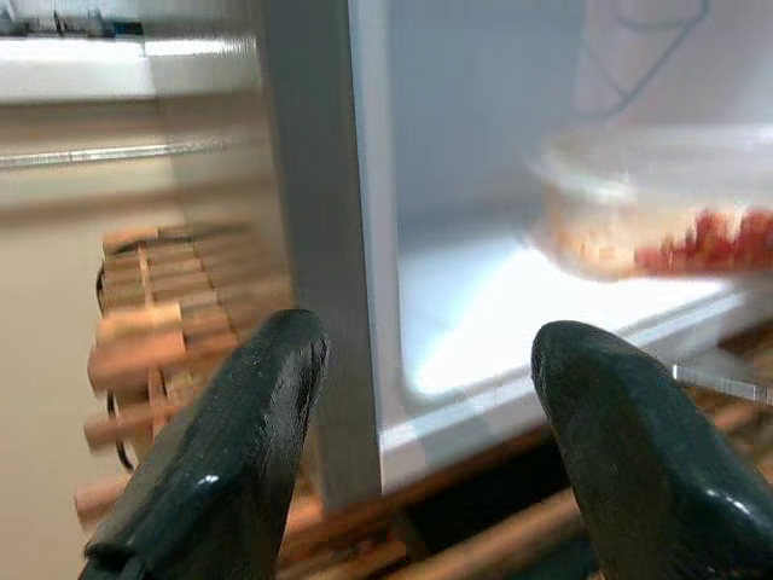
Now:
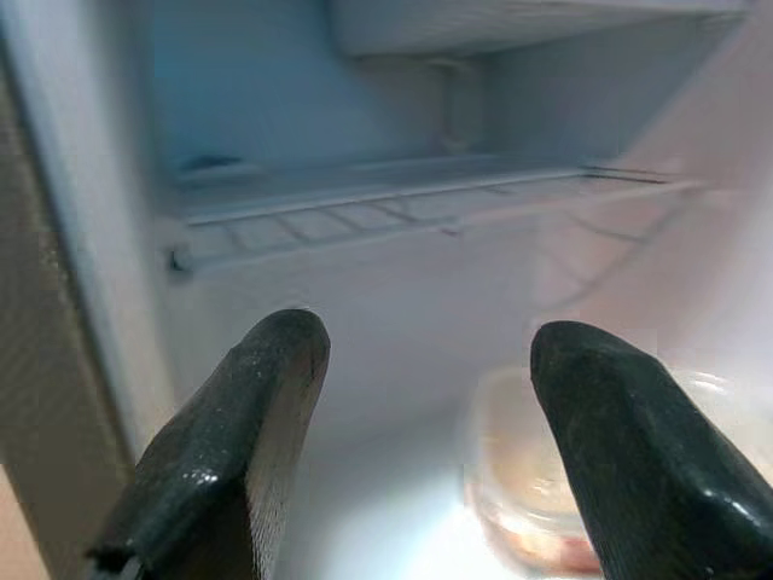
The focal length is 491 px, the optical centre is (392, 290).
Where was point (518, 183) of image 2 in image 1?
out of view
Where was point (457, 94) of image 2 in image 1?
out of view
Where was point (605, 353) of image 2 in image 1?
on the gripper
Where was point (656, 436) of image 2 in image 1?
on the gripper
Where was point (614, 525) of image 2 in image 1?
on the gripper
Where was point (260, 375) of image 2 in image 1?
on the gripper
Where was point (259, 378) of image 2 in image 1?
on the gripper
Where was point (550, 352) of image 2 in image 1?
on the gripper
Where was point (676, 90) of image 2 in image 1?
out of view
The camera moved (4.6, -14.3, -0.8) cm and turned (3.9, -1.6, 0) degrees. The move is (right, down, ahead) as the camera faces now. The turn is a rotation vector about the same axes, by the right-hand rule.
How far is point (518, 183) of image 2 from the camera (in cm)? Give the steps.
Same point in image 1: out of view, so can't triangulate
Estimated depth ≈ 35.4 cm
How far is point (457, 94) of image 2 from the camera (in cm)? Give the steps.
Same point in image 1: out of view, so can't triangulate
Estimated depth ≈ 48.0 cm
